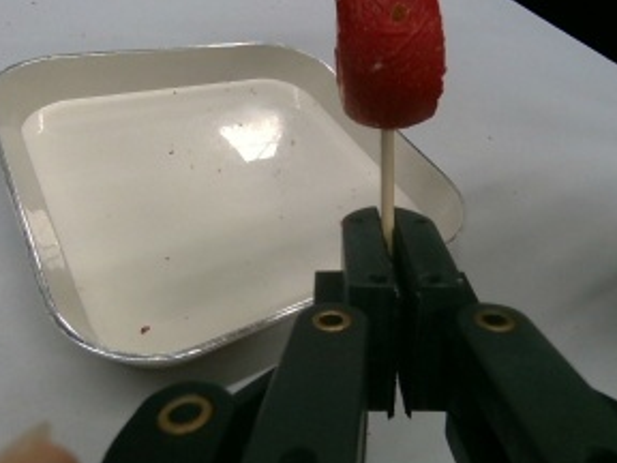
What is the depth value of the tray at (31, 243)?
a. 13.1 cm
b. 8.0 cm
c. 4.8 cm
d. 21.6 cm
a
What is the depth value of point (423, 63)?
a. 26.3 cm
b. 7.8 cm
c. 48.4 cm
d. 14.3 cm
b
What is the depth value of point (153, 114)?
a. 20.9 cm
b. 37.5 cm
a
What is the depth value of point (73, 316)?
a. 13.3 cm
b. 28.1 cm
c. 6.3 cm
a
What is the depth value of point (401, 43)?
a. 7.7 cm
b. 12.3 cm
a
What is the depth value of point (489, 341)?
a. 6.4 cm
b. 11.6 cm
a
